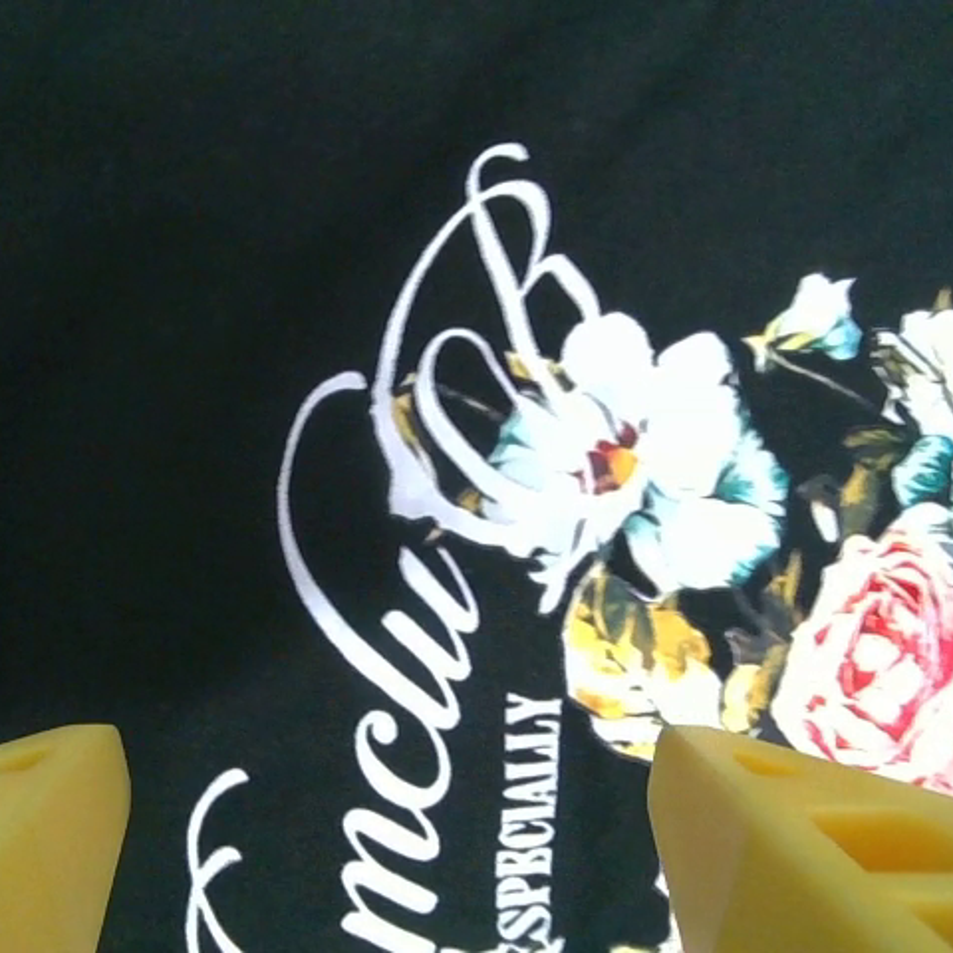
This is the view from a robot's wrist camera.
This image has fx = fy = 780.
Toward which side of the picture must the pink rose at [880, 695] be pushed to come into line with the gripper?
Left.

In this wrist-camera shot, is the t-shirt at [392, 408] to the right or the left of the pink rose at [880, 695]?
Left.

